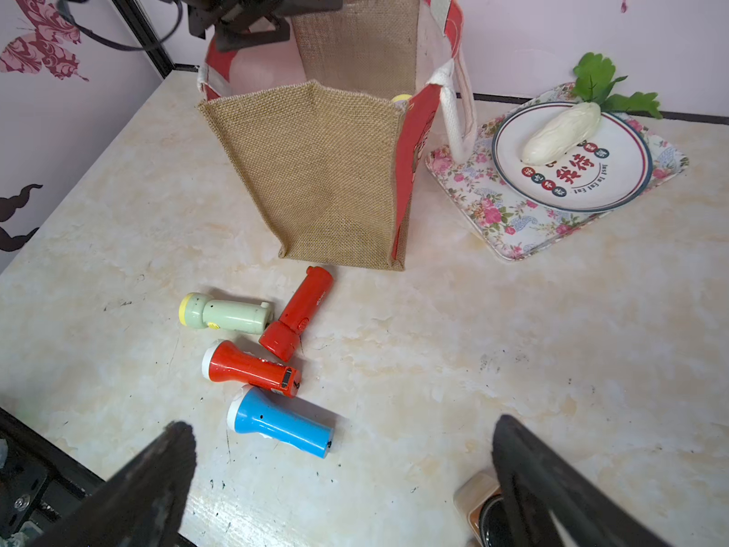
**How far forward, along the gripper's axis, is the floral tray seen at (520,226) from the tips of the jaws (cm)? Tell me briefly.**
Estimated 34.7 cm.

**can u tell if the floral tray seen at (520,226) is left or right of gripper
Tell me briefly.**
Hmm, right.

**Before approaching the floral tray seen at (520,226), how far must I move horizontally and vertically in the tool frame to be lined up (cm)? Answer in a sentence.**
Go 24.6 cm right and 6.2 cm down.

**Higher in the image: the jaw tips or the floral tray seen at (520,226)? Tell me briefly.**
In the image, the floral tray seen at (520,226) appears higher than the jaw tips.

